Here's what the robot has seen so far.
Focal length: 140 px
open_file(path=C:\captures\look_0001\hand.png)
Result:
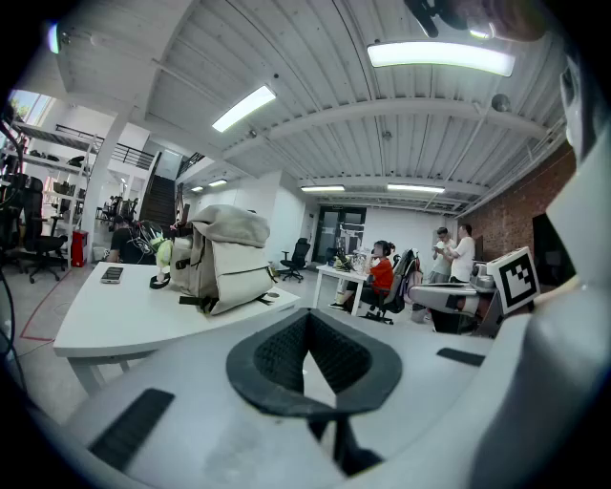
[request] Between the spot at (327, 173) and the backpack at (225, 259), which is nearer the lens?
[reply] backpack at (225, 259)
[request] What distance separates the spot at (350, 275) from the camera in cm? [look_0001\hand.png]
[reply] 154
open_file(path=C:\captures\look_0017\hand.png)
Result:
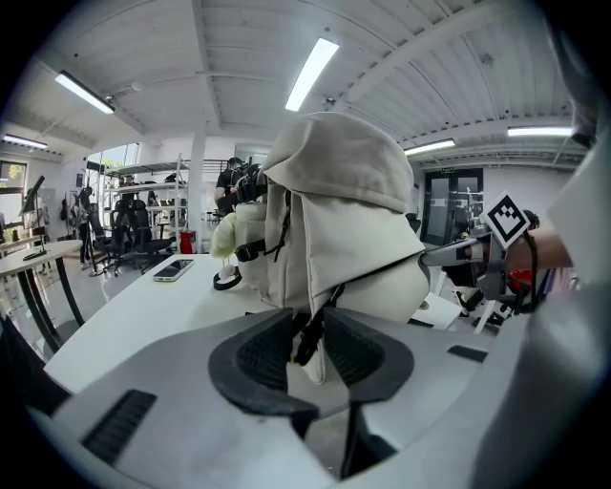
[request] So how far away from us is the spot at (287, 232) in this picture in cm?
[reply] 22
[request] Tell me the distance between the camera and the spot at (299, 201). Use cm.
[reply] 21
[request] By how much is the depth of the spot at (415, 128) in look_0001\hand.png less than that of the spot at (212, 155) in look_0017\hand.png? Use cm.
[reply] 198
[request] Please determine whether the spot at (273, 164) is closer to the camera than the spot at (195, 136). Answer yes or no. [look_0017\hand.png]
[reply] yes
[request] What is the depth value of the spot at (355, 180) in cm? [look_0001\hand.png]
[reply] 345
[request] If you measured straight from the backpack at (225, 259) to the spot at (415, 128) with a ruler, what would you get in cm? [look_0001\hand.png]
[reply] 274
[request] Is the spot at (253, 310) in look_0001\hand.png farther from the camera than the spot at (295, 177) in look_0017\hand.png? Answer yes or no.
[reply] yes
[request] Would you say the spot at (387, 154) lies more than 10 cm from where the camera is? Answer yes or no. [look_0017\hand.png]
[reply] yes
